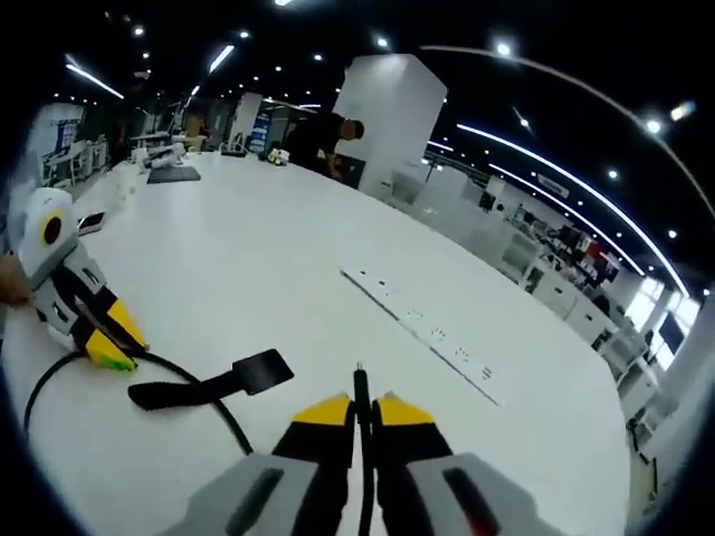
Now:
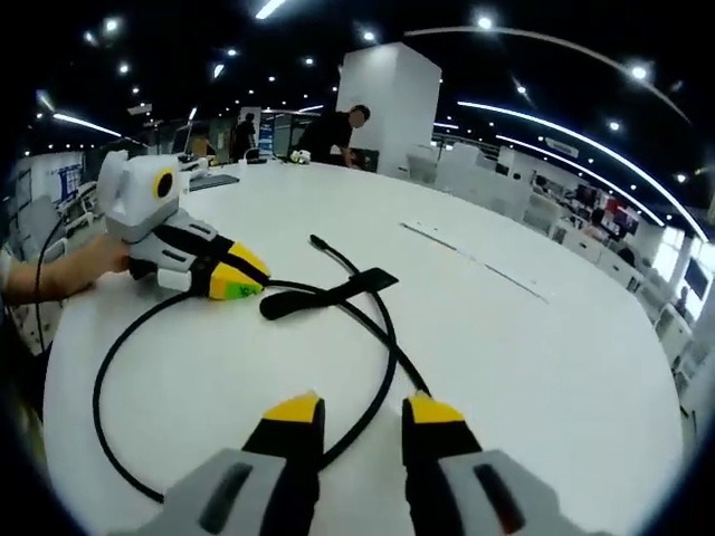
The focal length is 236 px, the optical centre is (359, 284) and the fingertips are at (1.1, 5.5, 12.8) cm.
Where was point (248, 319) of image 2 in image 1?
[122, 401]
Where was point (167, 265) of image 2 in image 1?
[54, 322]
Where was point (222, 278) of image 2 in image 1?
[96, 350]
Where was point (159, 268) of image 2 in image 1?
[49, 323]
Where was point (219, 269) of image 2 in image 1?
[93, 338]
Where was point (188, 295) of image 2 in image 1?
[79, 354]
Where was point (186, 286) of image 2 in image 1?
[71, 348]
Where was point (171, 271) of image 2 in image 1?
[56, 331]
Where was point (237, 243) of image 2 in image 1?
[119, 301]
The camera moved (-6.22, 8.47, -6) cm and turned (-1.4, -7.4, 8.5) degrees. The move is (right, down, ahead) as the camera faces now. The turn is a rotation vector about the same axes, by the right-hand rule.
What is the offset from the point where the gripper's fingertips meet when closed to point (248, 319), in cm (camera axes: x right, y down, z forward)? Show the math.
Same point in image 1: (122, 401)
Lens distortion: too large to triangulate
Estimated depth ≈ 17.7 cm
Right of the camera ≈ -9.2 cm
Down from the camera ≈ 2.9 cm
From the fingertips = (right, down, depth) - fingertips = (-9.2, 2.9, 17.7) - (1.1, 5.5, 12.8) = (-10.3, -2.6, 4.9) cm
Is that point where the fingertips would close? no
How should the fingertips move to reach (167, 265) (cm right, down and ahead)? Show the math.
Same point in image 1: (54, 322)
Lens distortion: too large to triangulate
Estimated depth ≈ 14.8 cm
Right of the camera ≈ -16.2 cm
Down from the camera ≈ -1.6 cm
From the fingertips = (right, down, depth) - fingertips = (-16.2, -1.6, 14.8) - (1.1, 5.5, 12.8) = (-17.3, -7.1, 2.0) cm
Is that point where the fingertips would close? no
